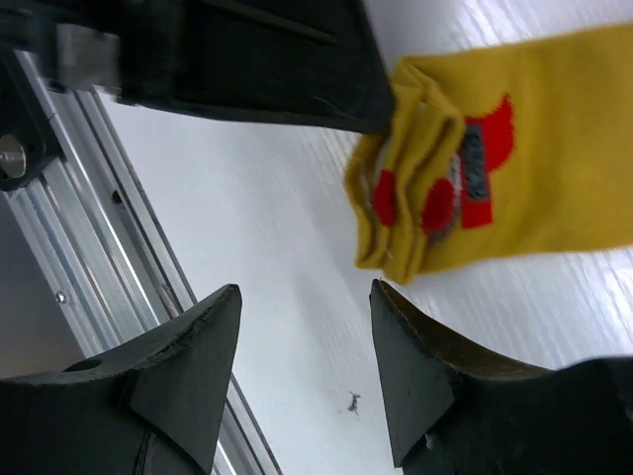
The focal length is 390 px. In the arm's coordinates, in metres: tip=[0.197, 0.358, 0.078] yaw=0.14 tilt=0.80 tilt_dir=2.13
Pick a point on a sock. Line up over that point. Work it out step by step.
Sock: pixel (535, 178)
Where the gripper would land: (349, 263)
Offset right in the image ≈ 0.079 m
Offset up in the image ≈ 0.040 m
Image right, in the arm's axes = (cos(yaw), sin(yaw)) = (cos(0.14), sin(0.14)) = (0.990, 0.140)
Image up, in the arm's axes = (-sin(yaw), cos(yaw)) = (-0.140, 0.990)
Move = offset right × image right + offset up × image up = 0.079 × (0.990, 0.140) + 0.040 × (-0.140, 0.990) = (0.073, 0.051) m
Goal = tip + move = (0.197, 0.358) + (0.073, 0.051) = (0.270, 0.409) m
Length of the move = √(0.073² + 0.051²) = 0.089 m
Already lined up (within 0.02 m)? 0.089 ≥ 0.02, so no
